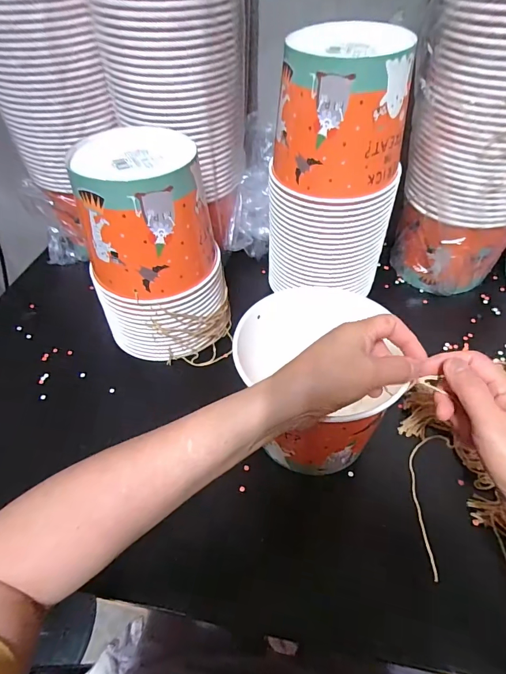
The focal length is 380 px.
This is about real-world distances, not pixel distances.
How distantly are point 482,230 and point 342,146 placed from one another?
0.23m

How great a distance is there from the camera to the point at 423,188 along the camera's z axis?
490 millimetres

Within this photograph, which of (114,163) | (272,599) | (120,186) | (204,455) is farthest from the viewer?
(272,599)

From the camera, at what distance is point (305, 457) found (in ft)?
1.18

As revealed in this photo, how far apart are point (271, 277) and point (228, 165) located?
6.99 inches

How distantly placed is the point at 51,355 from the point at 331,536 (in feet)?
1.43

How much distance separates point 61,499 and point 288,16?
618mm

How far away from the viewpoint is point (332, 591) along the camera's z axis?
0.45 metres

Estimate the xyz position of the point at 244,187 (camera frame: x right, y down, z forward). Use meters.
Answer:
(-0.014, -0.227, 0.570)

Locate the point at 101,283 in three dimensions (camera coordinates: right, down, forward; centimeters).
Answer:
(-17.8, -6.3, 44.2)

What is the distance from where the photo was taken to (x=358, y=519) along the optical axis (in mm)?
464

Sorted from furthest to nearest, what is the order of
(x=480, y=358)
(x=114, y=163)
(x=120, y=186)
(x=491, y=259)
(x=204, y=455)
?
(x=491, y=259) > (x=114, y=163) > (x=120, y=186) > (x=480, y=358) > (x=204, y=455)

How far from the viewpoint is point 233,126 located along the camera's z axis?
0.51 m

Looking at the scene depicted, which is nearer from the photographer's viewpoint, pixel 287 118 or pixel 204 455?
pixel 204 455

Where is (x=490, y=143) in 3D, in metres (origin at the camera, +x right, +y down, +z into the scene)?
(0.253, -0.207, 0.401)

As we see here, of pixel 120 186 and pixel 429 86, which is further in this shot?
pixel 429 86

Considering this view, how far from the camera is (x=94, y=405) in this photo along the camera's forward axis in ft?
1.56

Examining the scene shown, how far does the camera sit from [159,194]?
362 mm

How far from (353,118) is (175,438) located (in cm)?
34.9

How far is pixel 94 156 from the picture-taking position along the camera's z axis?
0.40m

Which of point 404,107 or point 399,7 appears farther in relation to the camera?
point 399,7

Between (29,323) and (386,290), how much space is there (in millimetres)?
560

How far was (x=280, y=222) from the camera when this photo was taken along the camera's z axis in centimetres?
52.8
